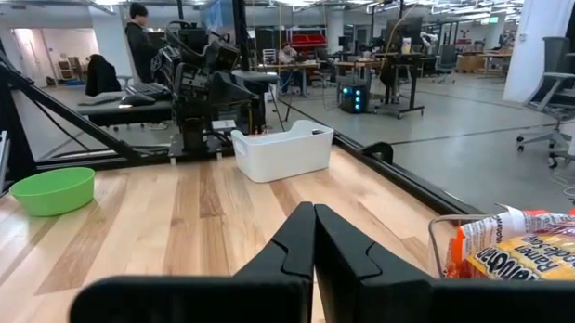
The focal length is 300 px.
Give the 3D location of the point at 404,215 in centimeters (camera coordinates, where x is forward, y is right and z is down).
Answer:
(46.4, 18.2, 8.4)

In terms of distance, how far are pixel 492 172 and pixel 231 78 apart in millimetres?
2948

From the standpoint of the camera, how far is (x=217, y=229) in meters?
0.442

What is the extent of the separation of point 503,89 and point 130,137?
20.776ft

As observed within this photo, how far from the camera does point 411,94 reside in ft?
16.306

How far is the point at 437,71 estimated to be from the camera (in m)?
5.677

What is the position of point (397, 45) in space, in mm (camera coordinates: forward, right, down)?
(4467, 1629, -1717)

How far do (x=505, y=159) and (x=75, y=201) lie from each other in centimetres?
358.2

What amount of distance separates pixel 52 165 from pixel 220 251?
53.6cm

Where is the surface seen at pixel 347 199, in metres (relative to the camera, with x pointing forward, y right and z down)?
(0.519, 0.104, 0.065)

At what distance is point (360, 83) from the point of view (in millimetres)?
5093

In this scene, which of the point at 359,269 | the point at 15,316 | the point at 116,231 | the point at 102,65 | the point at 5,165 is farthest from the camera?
the point at 102,65

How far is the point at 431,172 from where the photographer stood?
2.766m

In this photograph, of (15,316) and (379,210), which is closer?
(15,316)

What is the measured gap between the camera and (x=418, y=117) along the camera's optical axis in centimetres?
468.9

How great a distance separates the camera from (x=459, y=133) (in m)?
3.842

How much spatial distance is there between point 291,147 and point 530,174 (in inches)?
117.78

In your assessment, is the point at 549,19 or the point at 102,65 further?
the point at 549,19

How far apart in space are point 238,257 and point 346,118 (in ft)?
15.086

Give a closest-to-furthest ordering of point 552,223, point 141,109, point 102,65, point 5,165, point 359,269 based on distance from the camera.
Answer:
point 359,269 → point 552,223 → point 5,165 → point 141,109 → point 102,65

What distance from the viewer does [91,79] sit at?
143.37 inches

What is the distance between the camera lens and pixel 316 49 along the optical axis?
5.139 m
